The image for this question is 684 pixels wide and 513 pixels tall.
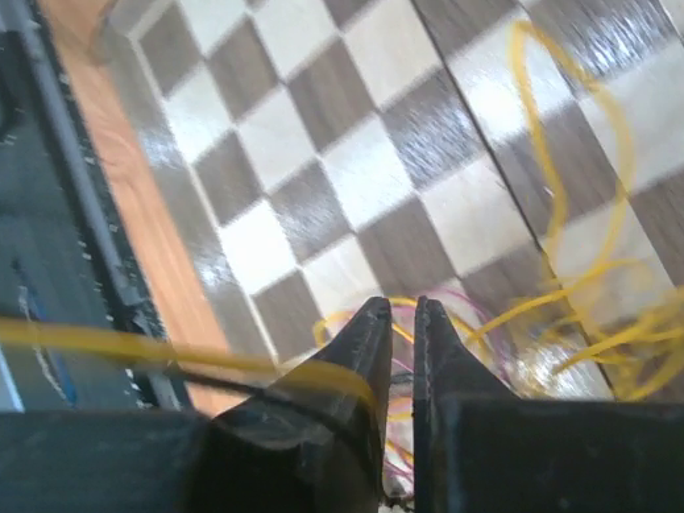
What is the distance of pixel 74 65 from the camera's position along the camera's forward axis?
326mm

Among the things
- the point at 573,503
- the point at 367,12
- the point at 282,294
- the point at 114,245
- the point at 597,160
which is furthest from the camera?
the point at 114,245

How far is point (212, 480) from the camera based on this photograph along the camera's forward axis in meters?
0.042

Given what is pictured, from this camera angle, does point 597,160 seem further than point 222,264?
No

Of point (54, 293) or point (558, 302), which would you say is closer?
point (558, 302)

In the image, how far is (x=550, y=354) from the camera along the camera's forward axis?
0.542 feet

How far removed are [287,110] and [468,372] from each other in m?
0.147

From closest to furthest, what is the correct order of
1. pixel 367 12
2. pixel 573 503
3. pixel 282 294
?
pixel 573 503 < pixel 367 12 < pixel 282 294

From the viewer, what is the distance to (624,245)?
14.8 cm

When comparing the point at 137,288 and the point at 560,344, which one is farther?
the point at 137,288

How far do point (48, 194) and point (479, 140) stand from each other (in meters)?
0.283

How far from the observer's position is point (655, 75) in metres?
0.137

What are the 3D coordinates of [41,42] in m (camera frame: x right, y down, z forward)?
(-0.175, -0.127, 0.357)

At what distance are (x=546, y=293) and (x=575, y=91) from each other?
5.9cm

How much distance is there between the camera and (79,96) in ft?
1.075

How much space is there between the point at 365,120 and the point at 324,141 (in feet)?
0.062

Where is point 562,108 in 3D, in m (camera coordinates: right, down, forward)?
(0.063, -0.042, 0.153)

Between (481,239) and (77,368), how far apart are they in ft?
0.938

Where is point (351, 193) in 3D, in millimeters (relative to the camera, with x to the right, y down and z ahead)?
(4, -22, 200)

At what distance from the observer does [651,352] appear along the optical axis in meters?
0.148

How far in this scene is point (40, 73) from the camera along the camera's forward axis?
1.183 feet

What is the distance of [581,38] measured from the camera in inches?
5.77
